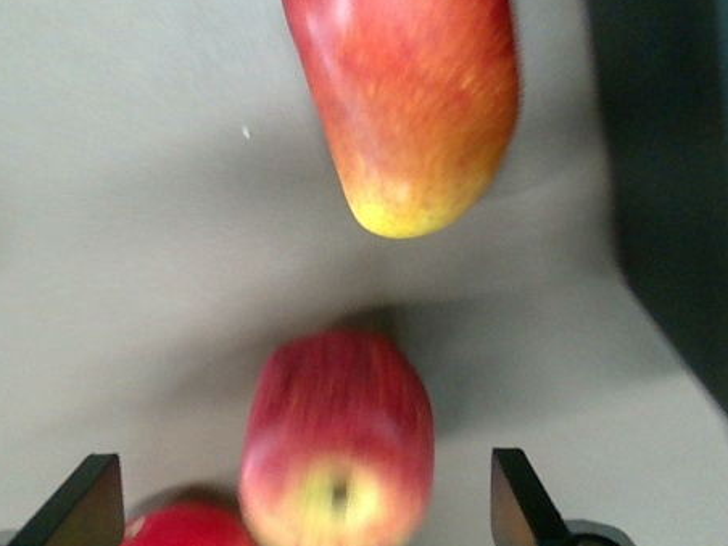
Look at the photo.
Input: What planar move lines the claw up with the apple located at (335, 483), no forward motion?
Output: 6 mm to the right / 13 mm down
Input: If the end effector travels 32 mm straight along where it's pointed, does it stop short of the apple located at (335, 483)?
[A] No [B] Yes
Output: [A] No
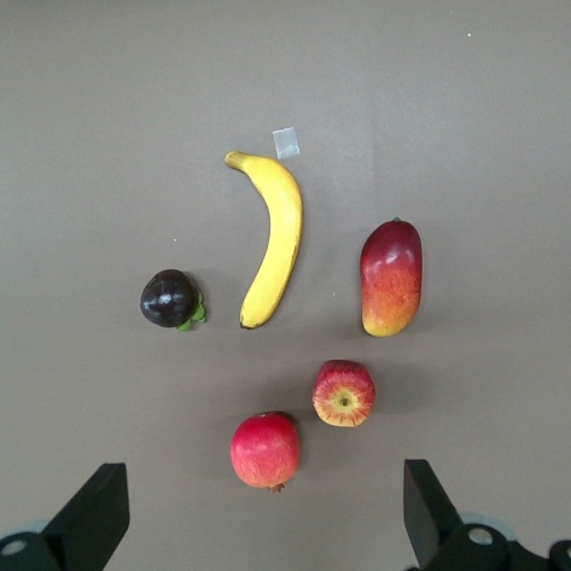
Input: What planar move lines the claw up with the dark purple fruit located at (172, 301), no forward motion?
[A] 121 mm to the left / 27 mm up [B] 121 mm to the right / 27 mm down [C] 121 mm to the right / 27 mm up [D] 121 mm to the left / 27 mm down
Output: [A] 121 mm to the left / 27 mm up
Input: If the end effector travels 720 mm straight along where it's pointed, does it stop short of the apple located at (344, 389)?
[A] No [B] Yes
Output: [A] No
